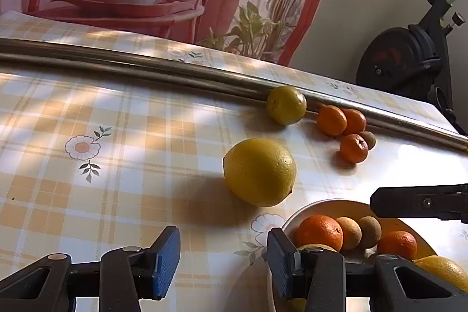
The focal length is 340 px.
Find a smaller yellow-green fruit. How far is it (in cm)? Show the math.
Location: (285, 104)
Edge pixels: (271, 91), (300, 119)
Apparent size = √((300 - 271)² + (119 - 91)²) = 40 px
True size ≈ 4.8 cm
Depth = focal length · true size / apparent size = 340 · 4.8 / 40 = 40.8 cm
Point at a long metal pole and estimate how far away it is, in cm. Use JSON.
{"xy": [137, 70], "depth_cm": 37.1}
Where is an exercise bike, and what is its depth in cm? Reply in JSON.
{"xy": [431, 51], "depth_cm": 110.3}
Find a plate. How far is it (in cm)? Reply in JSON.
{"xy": [303, 210], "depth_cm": 26.2}
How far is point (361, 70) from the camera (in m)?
1.504
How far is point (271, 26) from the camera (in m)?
0.992
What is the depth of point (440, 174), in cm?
44.7
